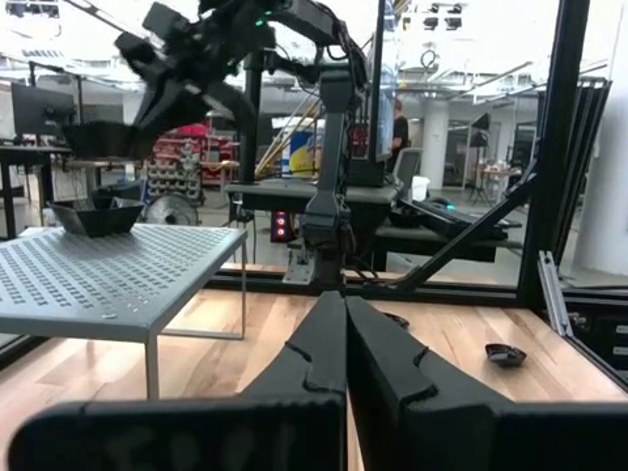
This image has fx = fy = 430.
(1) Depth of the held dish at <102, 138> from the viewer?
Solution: 42.4 cm.
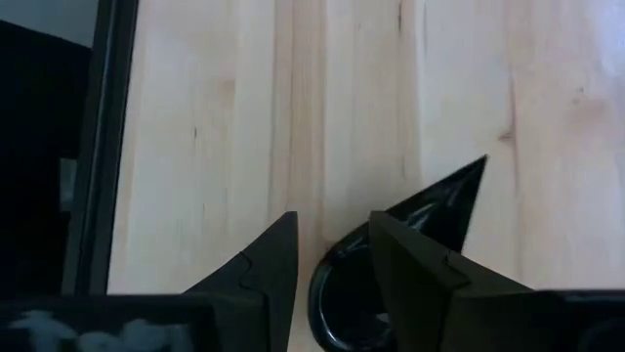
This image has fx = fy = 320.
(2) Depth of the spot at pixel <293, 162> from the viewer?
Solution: 14.8 cm.
